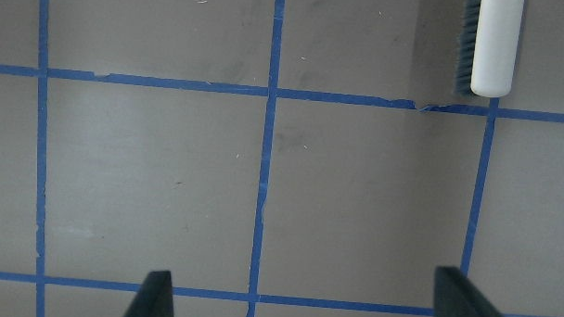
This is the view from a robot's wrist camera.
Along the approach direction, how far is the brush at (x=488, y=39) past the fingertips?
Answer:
0.250 m
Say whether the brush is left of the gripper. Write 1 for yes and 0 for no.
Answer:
0
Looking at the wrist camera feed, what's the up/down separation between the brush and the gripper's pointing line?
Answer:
up 0.110 m
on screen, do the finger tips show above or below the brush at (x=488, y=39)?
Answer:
below
